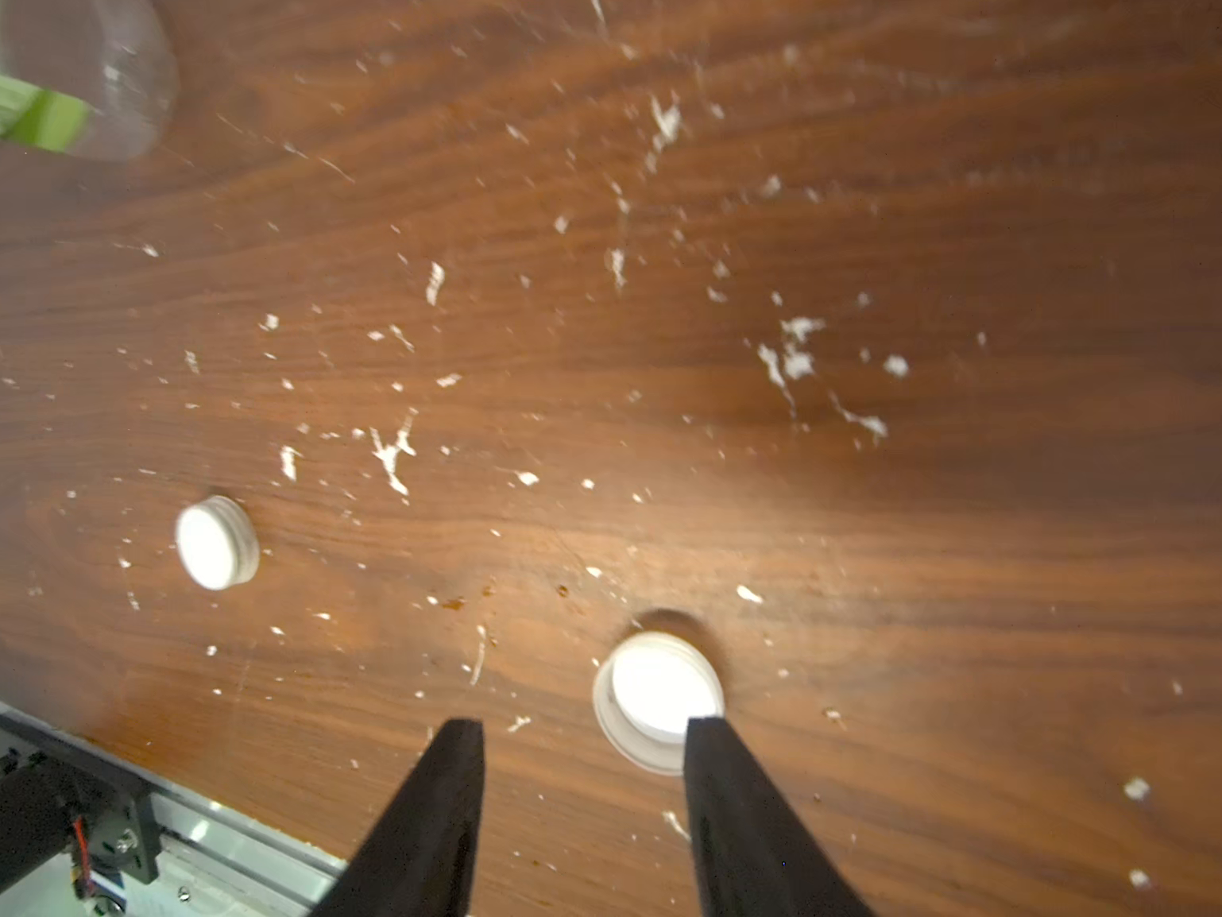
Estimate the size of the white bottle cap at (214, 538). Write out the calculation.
Real span ≈ 3.9 cm
Endpoints: (200, 503), (233, 584)
Span in the image = √((233 − 200)² + (584 − 503)²) = 87 px
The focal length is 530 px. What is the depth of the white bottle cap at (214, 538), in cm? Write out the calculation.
Depth = focal length × real span ÷ span in the image = 530 × 3.9 ÷ 87 = 23.8 cm
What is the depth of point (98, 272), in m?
0.265
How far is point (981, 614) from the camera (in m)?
0.141
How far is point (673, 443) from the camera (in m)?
0.165
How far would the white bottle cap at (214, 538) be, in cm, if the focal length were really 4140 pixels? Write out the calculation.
Depth = focal length × real span ÷ span in the image = 4140 × 3.9 ÷ 87 = 185.6 cm
